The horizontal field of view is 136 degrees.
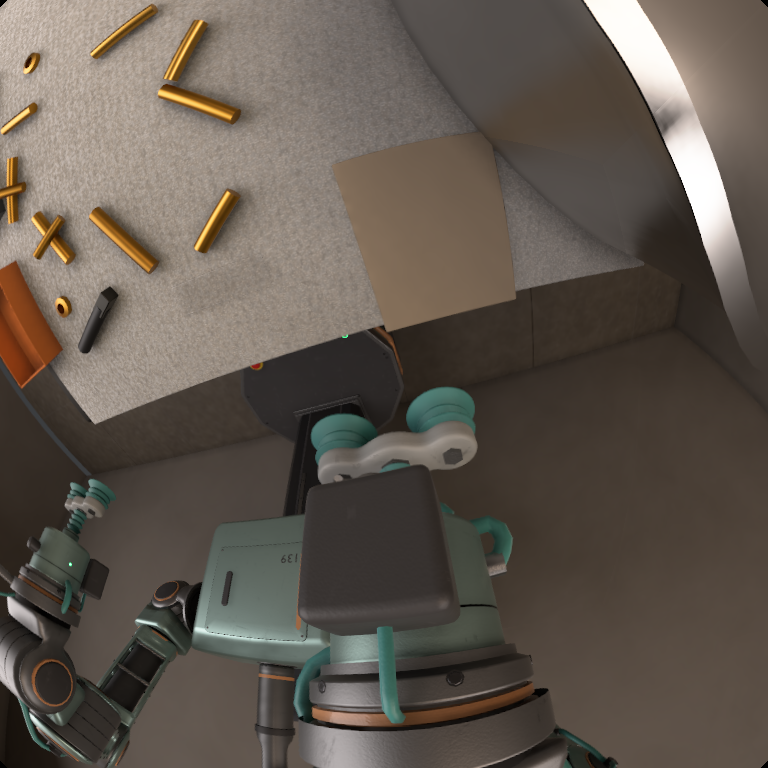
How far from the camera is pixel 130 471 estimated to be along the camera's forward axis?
64.03 inches

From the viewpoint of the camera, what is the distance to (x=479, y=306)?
401 millimetres

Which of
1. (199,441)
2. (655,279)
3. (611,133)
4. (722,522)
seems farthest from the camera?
(199,441)

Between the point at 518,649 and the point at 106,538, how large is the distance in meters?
2.01

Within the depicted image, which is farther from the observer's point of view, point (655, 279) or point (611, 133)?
point (655, 279)

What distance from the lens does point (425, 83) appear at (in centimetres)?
23.7

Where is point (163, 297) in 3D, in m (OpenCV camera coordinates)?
(-0.301, -0.118, 0.361)

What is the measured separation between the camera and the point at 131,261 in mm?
322

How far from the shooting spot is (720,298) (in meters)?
0.12

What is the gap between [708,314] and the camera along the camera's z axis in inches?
38.10

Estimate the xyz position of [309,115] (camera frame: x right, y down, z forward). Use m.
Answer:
(-0.079, -0.284, 0.254)

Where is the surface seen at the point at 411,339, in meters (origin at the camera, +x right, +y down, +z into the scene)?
(0.107, -0.174, 1.256)

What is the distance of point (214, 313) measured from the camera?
1.261ft

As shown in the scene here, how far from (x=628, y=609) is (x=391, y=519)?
38.16 inches

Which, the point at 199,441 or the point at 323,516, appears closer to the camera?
the point at 323,516

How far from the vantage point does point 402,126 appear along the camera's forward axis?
10.57 inches

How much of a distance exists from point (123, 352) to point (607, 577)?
120.1 centimetres

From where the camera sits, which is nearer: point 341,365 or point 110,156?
point 110,156

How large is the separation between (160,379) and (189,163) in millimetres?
332

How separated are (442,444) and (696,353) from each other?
1797 millimetres

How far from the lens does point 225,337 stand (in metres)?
0.41

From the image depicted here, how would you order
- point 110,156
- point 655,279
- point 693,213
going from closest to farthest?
point 693,213 → point 110,156 → point 655,279

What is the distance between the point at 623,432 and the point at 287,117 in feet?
4.23
